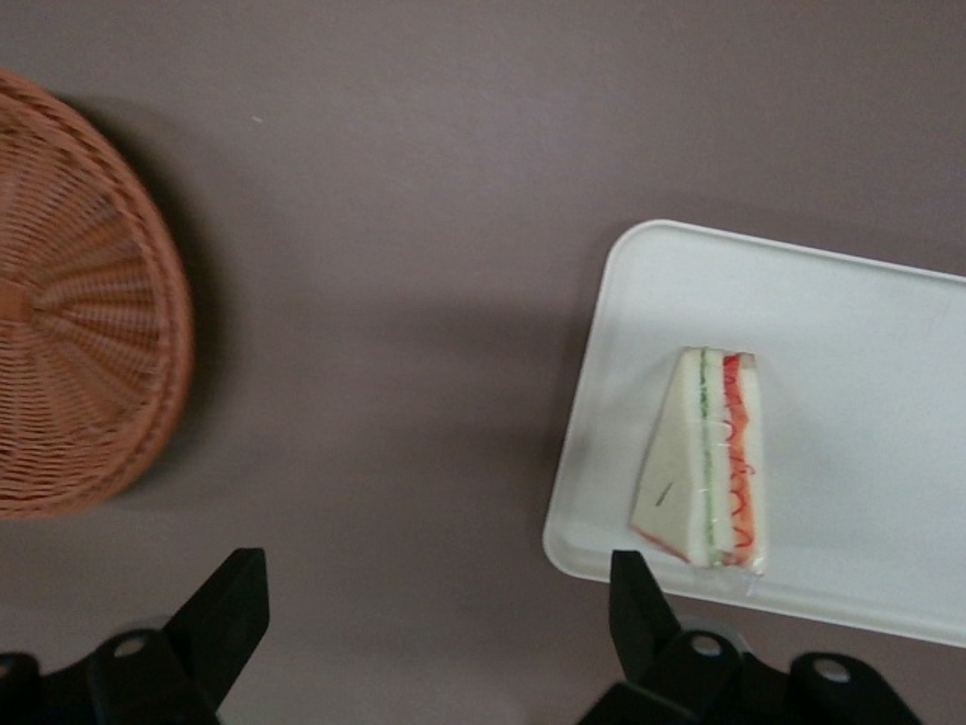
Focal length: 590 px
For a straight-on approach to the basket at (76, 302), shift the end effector twenty-seven centimetres to the left and six centimetres up.
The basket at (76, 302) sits forty centimetres from the camera.
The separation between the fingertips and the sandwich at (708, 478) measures twenty-three centimetres.
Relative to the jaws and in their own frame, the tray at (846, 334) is twenty-six centimetres to the right, four centimetres up and twenty-four centimetres forward.
